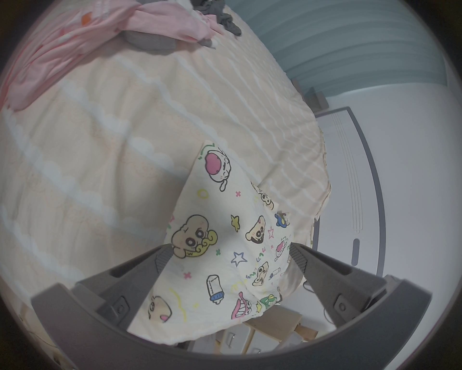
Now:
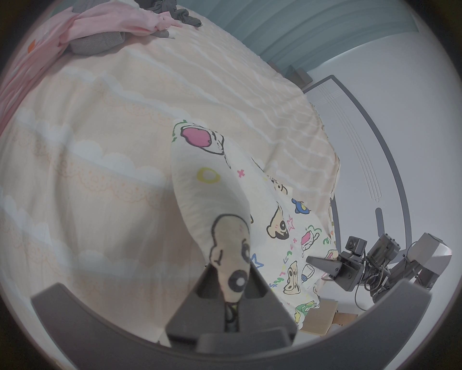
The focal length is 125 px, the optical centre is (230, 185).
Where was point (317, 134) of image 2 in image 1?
[316, 161]
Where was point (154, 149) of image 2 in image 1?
[189, 156]
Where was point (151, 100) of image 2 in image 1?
[191, 115]
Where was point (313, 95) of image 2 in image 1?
[324, 122]
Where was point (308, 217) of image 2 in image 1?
[285, 230]
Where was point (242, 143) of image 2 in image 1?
[249, 161]
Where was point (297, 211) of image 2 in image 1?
[277, 224]
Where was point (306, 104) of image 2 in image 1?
[314, 130]
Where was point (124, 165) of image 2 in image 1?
[168, 163]
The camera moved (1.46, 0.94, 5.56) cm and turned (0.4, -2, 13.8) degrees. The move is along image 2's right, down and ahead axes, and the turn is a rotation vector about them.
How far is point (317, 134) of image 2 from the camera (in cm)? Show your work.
Match in image 1: (316, 161)
Lens distortion: too large to triangulate
Depth by eye ≈ 41.3 cm
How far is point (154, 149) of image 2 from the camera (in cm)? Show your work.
Match in image 1: (189, 156)
Lens distortion: too large to triangulate
Depth by eye ≈ 10.0 cm
